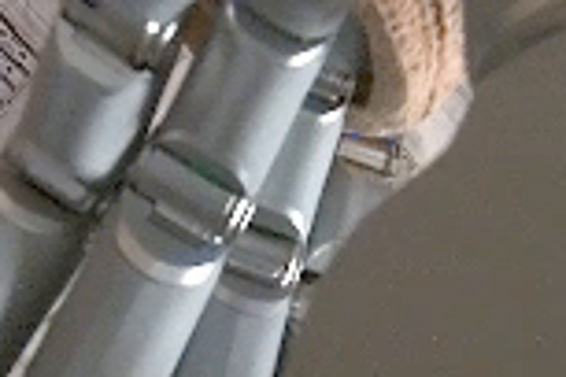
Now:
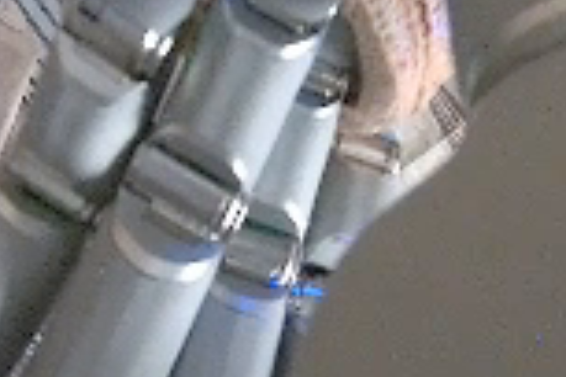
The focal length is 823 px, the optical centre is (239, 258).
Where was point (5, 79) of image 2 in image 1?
out of view
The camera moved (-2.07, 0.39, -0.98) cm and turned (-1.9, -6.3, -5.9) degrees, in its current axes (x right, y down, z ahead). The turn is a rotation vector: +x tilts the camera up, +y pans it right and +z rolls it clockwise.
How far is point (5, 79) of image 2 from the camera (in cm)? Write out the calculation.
In image 1: out of view, so can't triangulate
Depth ~ 60.5 cm
